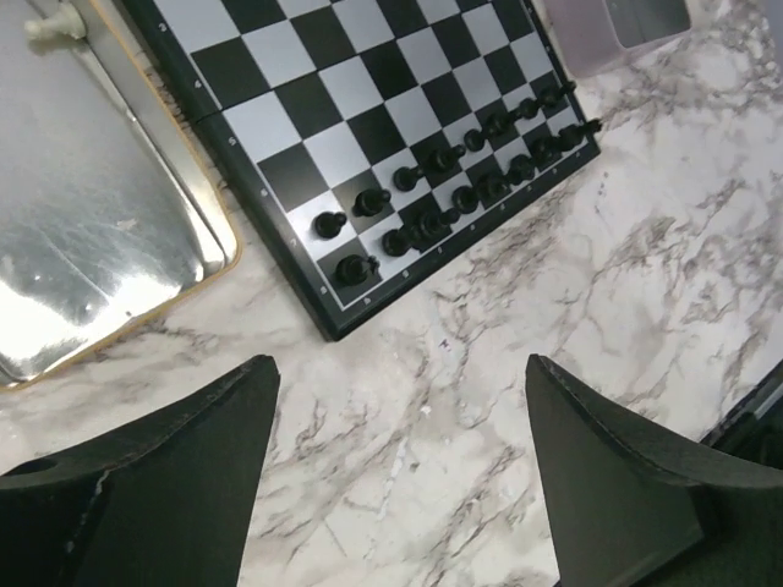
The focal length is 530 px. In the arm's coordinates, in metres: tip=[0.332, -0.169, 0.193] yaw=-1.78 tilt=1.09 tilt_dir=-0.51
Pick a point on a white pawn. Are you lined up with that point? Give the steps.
White pawn: pixel (44, 33)
Where the gripper would land if it went straight down: (254, 371)
Offset right in the picture ≈ -0.109 m
Offset up in the picture ≈ 0.161 m
Picture right, in the arm's axes = (cos(yaw), sin(yaw)) = (cos(-1.78), sin(-1.78)) = (-0.208, -0.978)
Picture up, in the arm's axes = (-sin(yaw), cos(yaw)) = (0.978, -0.208)
Move = offset right * picture right + offset up * picture up = -0.109 * (-0.208, -0.978) + 0.161 * (0.978, -0.208) = (0.180, 0.073) m
New position = tip + move = (0.332, -0.169) + (0.180, 0.073) = (0.512, -0.096) m
Length of the move = sqrt(0.180^2 + 0.073^2) = 0.194 m
Lined up (within 0.02 m)? 0.194 >= 0.02, so no
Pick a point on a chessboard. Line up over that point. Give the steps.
Chessboard: pixel (389, 122)
Where the gripper would land if it went straight down: (254, 371)
Offset right in the picture ≈ 0.073 m
Offset up in the picture ≈ 0.157 m
Picture right, in the arm's axes = (cos(yaw), sin(yaw)) = (cos(-1.78), sin(-1.78)) = (-0.208, -0.978)
Picture up, in the arm's axes = (-sin(yaw), cos(yaw)) = (0.978, -0.208)
Move = offset right * picture right + offset up * picture up = 0.073 * (-0.208, -0.978) + 0.157 * (0.978, -0.208) = (0.138, -0.104) m
New position = tip + move = (0.332, -0.169) + (0.138, -0.104) = (0.470, -0.273) m
Length of the move = sqrt(0.138^2 + (-0.104)^2) = 0.173 m
Lined up to begin with (within 0.02 m)? 0.173 >= 0.02, so no
